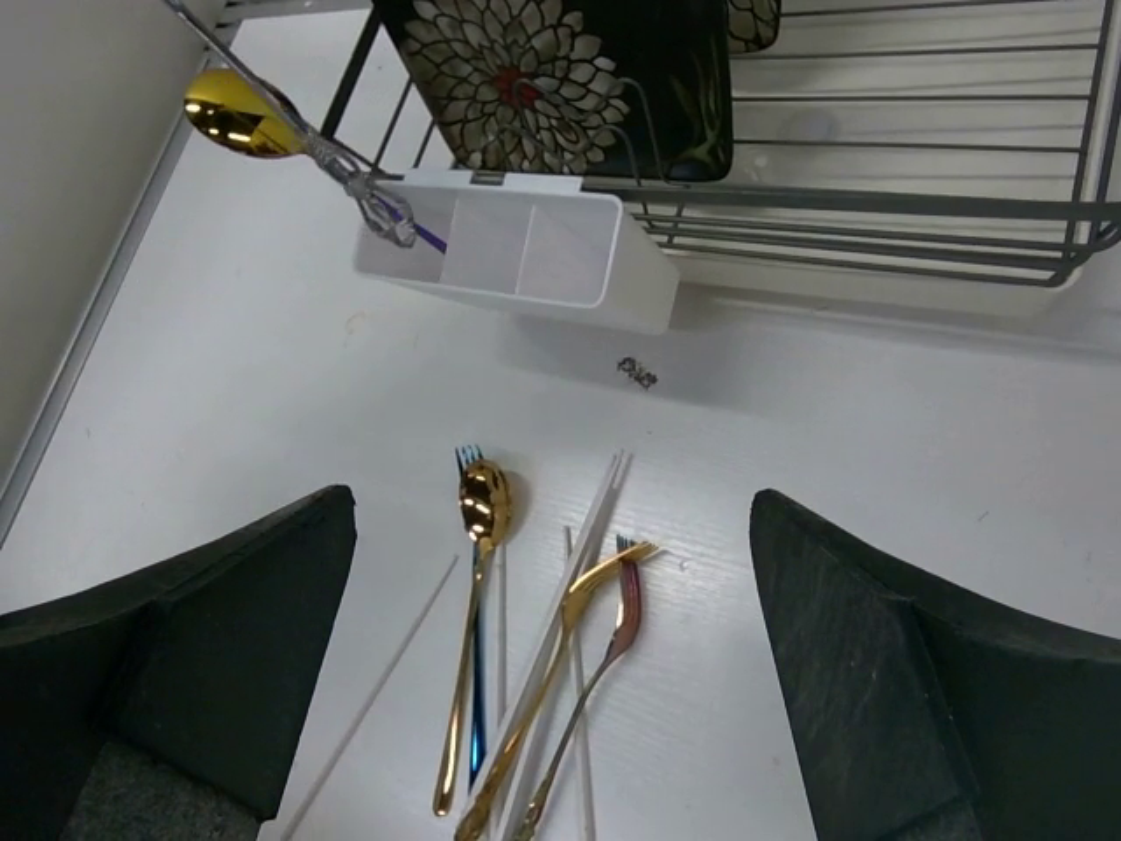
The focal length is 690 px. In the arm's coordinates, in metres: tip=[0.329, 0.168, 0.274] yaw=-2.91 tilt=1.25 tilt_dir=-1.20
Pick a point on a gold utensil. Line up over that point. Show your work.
Gold utensil: pixel (578, 596)
Going straight down, the gripper lands at: (746, 603)
Gap right in the image ~ -0.092 m
Gap up in the image ~ 0.005 m
Image right, in the arm's axes = (cos(yaw), sin(yaw)) = (cos(-2.91), sin(-2.91)) = (-0.973, -0.230)
Image up, in the arm's axes = (-sin(yaw), cos(yaw)) = (0.230, -0.973)
Move = gap right * image right + gap up * image up = -0.092 * (-0.973, -0.230) + 0.005 * (0.230, -0.973) = (0.091, 0.016) m
Goal = tip + move = (0.329, 0.168) + (0.091, 0.016) = (0.420, 0.184) m
Length of the move = sqrt(0.091**2 + 0.016**2) = 0.092 m
Lined up before the move (within 0.02 m)? 0.092 >= 0.02, so no
